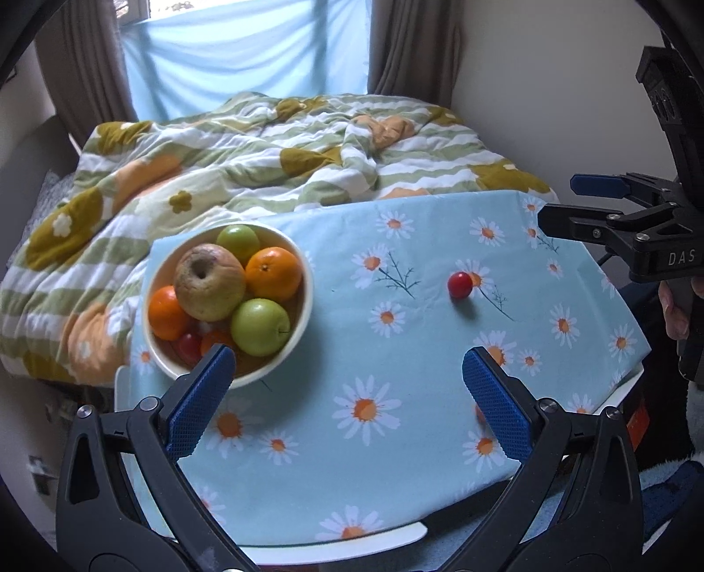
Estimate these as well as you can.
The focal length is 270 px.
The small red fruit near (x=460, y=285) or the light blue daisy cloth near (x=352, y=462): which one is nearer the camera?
the light blue daisy cloth
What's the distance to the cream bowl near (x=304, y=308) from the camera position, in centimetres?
25 centimetres
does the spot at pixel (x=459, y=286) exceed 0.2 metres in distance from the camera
yes
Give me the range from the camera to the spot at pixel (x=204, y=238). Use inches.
12 inches
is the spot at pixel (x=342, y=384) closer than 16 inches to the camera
yes
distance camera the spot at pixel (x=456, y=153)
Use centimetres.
81 centimetres
